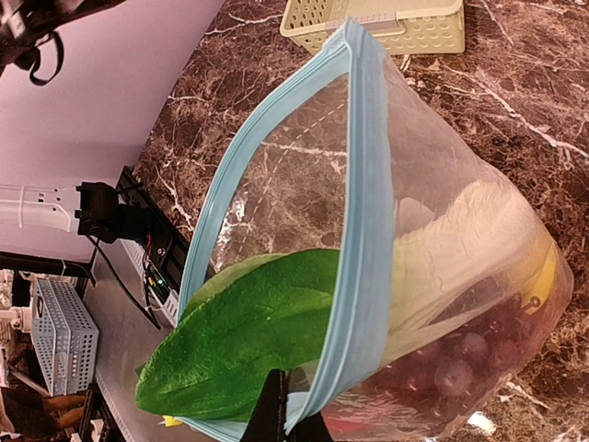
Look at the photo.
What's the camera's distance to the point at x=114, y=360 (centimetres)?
Estimated at 57.6 centimetres.
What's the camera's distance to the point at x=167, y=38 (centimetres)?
Estimated at 57.4 centimetres.
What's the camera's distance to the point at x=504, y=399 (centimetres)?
Estimated at 20.5 centimetres.
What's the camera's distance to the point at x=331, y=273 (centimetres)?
Estimated at 12.9 centimetres.
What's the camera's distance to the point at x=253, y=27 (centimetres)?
Estimated at 49.0 centimetres.
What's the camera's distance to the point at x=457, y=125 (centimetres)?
Estimated at 27.4 centimetres.
